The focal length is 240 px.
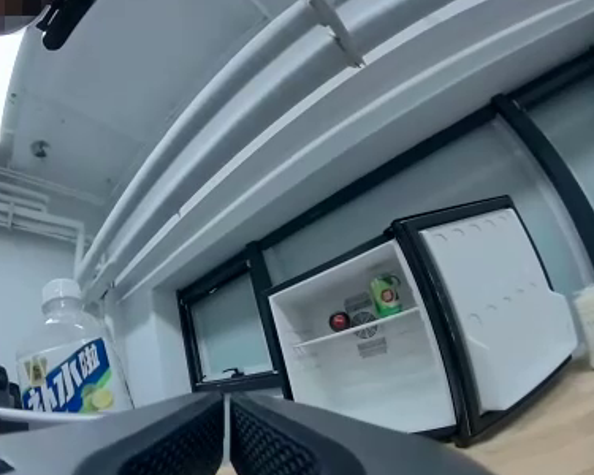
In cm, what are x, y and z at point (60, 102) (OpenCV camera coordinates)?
(-191.2, -131.6, 133.8)

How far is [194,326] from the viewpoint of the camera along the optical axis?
1.769 metres

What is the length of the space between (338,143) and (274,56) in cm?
48.4

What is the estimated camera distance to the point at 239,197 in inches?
56.38

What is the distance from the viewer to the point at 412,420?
484 mm

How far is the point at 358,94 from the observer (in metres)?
1.123

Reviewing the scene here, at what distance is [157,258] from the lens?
1686mm

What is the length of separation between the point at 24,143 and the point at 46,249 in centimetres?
114.2

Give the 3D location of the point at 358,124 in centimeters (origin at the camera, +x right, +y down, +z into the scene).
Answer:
(30.3, -53.1, 113.1)

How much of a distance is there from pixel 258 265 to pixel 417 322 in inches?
41.56

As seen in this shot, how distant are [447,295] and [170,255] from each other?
1.816 m

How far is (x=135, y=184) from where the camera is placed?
105.5 centimetres

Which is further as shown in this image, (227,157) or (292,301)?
(227,157)

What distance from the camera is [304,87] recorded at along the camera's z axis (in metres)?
0.990

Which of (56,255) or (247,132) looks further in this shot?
(56,255)

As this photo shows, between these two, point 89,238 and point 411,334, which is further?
point 89,238

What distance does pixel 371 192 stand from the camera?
137.3 centimetres

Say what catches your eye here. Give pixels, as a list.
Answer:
- bottle (67, 366)
- fridge door (507, 315)
